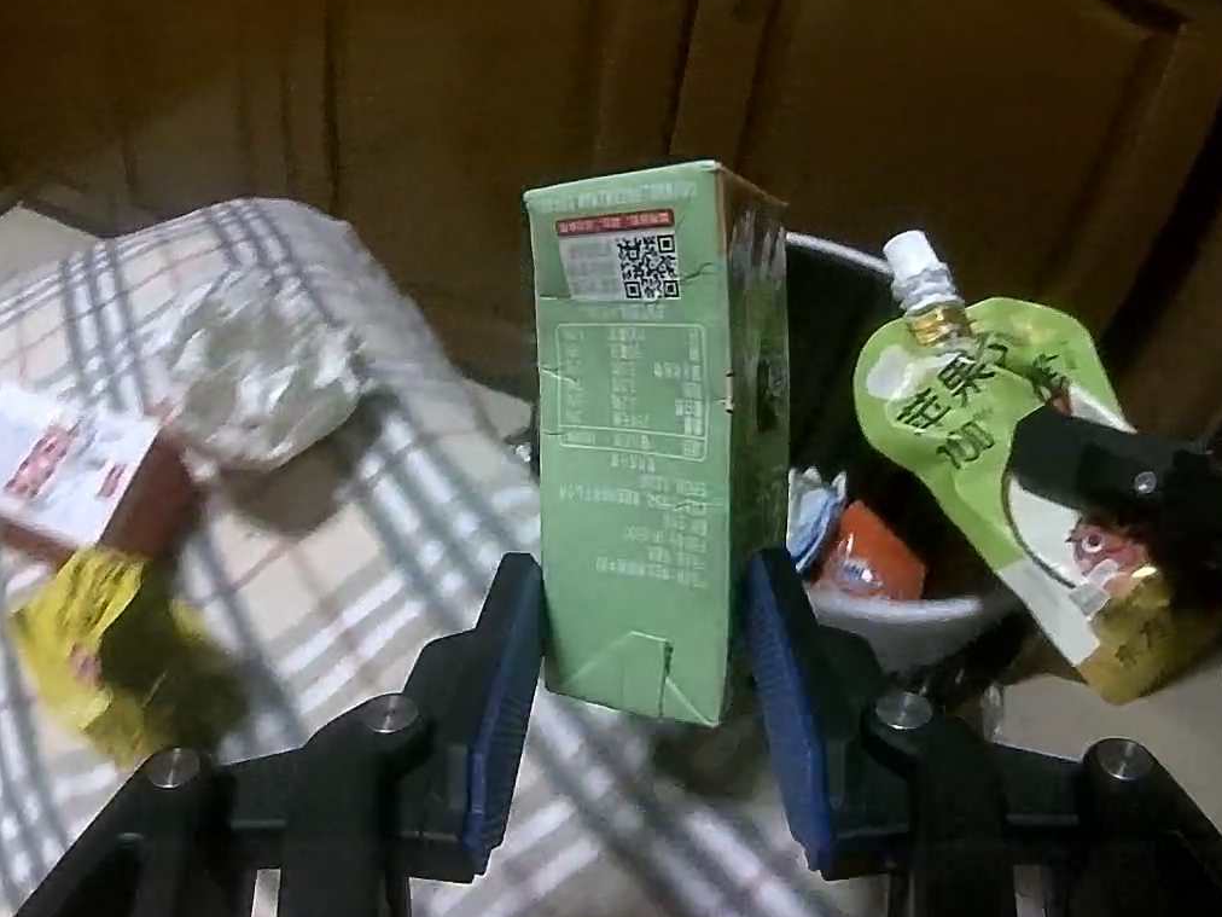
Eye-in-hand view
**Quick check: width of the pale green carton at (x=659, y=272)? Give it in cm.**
approximately 4.2 centimeters

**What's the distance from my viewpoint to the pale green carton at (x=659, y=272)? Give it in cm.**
approximately 11.0 centimeters

